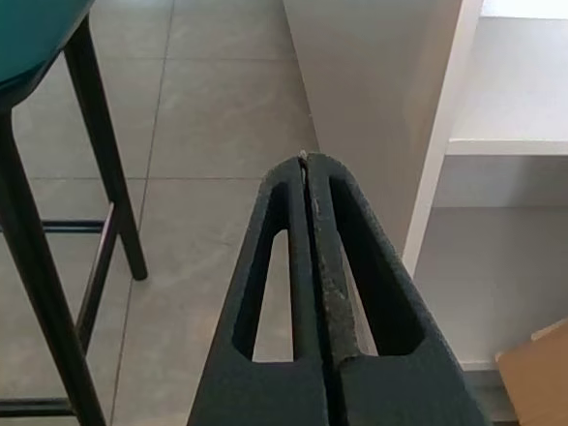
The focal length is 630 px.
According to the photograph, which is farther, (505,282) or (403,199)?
(505,282)

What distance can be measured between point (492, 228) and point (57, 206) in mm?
846

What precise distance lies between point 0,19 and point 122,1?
185.0cm

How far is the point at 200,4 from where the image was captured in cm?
215.4

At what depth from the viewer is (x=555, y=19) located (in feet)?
2.897

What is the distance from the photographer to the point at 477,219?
106.5cm

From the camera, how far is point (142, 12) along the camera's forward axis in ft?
6.894

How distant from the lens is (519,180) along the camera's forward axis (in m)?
1.078

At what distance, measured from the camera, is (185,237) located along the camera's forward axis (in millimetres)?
1217

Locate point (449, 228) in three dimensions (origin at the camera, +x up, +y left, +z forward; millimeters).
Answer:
(-24, -275, 1044)

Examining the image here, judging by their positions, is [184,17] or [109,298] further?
[184,17]

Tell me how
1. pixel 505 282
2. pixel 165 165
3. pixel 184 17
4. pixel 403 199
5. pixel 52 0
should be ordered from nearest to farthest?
pixel 52 0 → pixel 403 199 → pixel 505 282 → pixel 165 165 → pixel 184 17

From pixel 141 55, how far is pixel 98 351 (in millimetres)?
1107

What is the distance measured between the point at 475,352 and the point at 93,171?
0.899m

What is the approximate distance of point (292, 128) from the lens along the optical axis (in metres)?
1.567

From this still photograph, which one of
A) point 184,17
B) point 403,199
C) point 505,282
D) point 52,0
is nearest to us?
point 52,0

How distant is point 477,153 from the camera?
0.625m

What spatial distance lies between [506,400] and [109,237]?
624 mm

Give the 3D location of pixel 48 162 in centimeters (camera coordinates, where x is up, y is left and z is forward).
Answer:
(11.7, 53.5, 139.3)

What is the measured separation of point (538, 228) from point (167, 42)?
1.290 metres

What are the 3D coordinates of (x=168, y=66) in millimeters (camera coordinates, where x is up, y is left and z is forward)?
(429, 334, 1791)

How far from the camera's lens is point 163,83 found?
1.718m
